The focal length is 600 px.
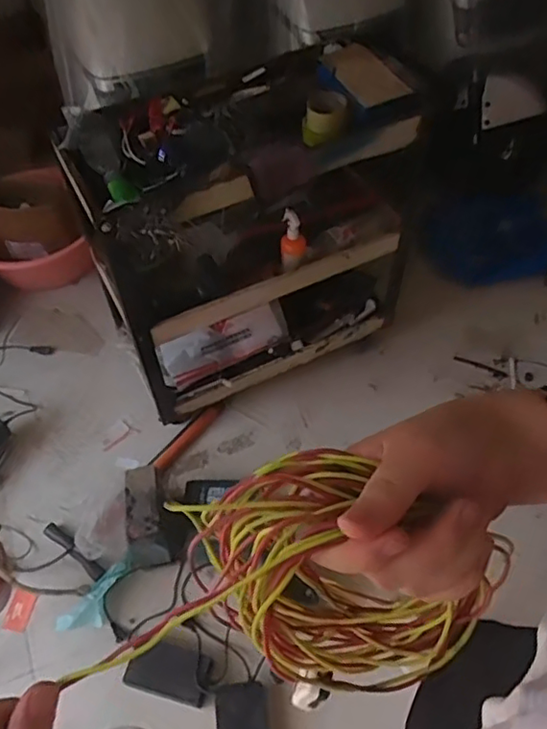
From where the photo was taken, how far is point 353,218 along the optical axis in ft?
4.420

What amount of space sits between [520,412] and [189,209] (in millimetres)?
801

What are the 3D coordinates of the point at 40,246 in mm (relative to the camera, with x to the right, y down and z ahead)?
(-671, -340, 1734)

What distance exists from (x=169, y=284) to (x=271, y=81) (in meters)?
0.448

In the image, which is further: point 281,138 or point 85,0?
point 85,0

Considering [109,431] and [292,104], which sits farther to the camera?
[109,431]

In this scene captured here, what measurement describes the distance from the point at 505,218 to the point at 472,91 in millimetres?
347

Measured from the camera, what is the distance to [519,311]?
1658 millimetres

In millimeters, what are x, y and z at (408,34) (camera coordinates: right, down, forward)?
(306, -748, 1379)

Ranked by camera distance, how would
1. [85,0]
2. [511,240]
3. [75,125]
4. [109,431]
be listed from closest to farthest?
[75,125], [85,0], [109,431], [511,240]

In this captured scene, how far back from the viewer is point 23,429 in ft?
4.919

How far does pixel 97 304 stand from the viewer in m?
1.732

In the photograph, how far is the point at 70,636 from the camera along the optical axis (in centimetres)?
124.4

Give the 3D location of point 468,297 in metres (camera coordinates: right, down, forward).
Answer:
(0.540, -0.185, 1.679)

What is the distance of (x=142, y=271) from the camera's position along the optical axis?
1.200 meters

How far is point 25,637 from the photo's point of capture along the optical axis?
4.088ft

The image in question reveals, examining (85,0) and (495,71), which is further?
(495,71)

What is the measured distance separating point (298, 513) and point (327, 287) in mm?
1275

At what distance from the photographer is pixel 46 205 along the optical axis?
167.8 cm

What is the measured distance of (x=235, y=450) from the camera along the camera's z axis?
59.14 inches

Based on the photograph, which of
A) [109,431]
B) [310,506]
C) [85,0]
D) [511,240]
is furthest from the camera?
[511,240]

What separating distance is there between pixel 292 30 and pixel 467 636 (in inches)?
55.99

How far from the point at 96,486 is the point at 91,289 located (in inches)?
24.55
